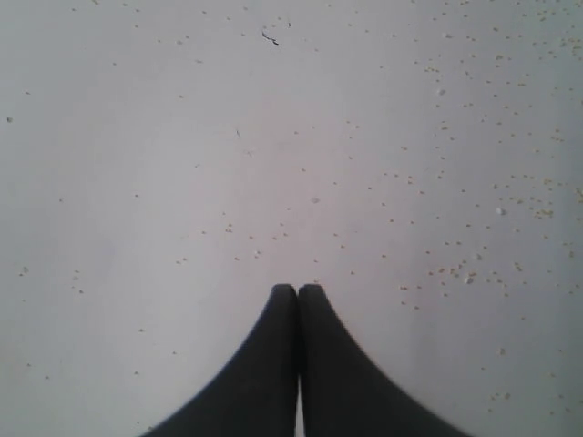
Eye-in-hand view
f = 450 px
From the lens, the spot at (188, 23) is about 31.8 centimeters away.
Of the spot at (356, 379) and the spot at (209, 192), the camera is closer to the spot at (356, 379).
The camera's distance to the spot at (499, 223) comes out to 28.9 centimeters.
The spot at (356, 379) lies at a distance from the spot at (499, 223) of about 24.8 centimeters.
Seen from the camera, the spot at (387, 257) lies at a depth of 29.1 centimeters.
The spot at (457, 304) appears at a camera distance of 28.5 centimeters.
The distance from the camera to the spot at (294, 24) is 31.3 centimeters.
